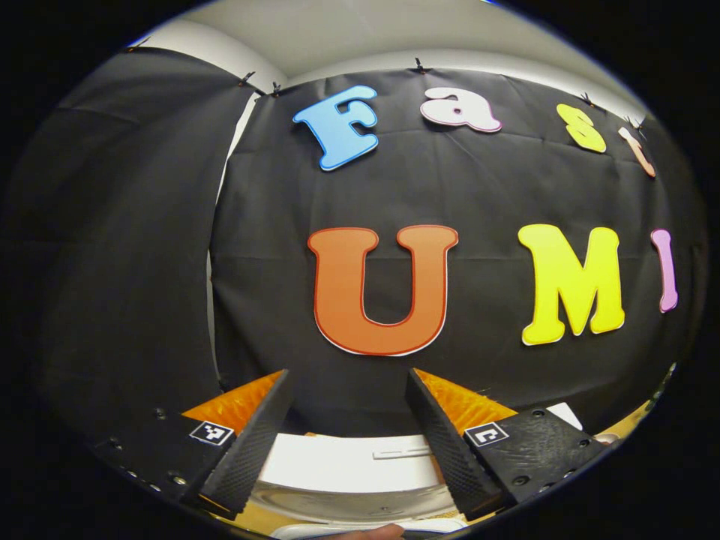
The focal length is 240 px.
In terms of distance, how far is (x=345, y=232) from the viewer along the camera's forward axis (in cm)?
51.5

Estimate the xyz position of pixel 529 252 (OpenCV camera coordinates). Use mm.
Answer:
(377, -46, 433)

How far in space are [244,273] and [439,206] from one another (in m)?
0.475

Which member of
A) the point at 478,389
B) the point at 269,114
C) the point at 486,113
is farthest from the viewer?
the point at 269,114

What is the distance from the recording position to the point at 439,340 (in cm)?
44.5

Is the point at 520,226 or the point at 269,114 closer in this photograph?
the point at 520,226

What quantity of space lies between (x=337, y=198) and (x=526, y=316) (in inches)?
20.63

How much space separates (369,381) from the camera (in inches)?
17.77

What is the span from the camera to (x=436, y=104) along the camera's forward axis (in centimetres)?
50.8

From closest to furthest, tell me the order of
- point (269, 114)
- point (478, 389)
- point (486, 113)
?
point (478, 389), point (486, 113), point (269, 114)

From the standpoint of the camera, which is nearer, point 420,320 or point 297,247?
point 420,320

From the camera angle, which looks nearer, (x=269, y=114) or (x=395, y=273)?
(x=395, y=273)

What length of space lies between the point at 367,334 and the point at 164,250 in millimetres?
493

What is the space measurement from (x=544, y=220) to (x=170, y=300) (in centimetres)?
87.5

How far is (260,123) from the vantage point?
61.0 cm

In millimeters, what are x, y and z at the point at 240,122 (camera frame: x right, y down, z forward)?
(-404, -571, 587)

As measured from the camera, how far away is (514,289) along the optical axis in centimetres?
43.3

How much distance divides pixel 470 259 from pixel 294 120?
68.1cm

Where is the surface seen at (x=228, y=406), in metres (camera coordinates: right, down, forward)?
(-0.085, 0.100, 0.113)

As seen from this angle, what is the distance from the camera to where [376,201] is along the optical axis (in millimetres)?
519

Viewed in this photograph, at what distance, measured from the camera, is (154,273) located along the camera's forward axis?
0.370 m

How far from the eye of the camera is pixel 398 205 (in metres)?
0.508

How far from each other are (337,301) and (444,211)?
1.049ft
